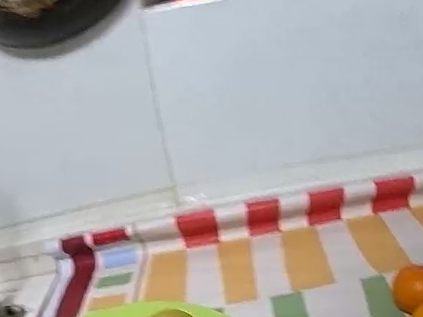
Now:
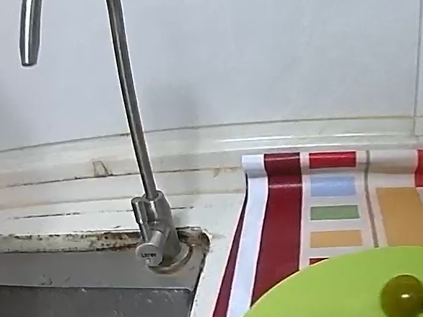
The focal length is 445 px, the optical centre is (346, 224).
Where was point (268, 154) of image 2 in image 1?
[63, 239]
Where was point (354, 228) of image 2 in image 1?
[122, 292]
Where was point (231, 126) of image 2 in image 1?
[40, 219]
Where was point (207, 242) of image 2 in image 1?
[25, 315]
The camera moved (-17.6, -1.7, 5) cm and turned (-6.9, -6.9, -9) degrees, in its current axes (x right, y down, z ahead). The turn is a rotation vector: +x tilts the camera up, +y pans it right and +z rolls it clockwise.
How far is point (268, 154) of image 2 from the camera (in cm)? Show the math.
In image 1: (63, 239)
Lens distortion: too large to triangulate
Depth by eye ≈ 38.3 cm
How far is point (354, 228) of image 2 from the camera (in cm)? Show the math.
In image 1: (122, 292)
Lens distortion: too large to triangulate
Depth by eye ≈ 36.2 cm
